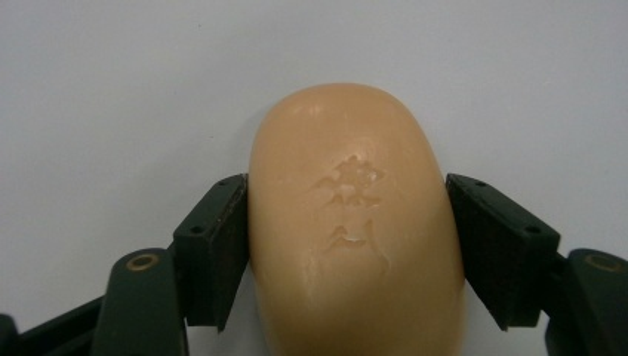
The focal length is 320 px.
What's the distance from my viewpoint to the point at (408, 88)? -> 12.5 centimeters
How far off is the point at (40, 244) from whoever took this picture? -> 10.6 centimeters
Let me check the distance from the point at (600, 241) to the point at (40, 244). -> 18.6 centimeters
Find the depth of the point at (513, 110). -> 12.2 centimeters
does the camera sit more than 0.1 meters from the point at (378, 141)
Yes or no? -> no
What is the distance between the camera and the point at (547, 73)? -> 12.7 centimeters
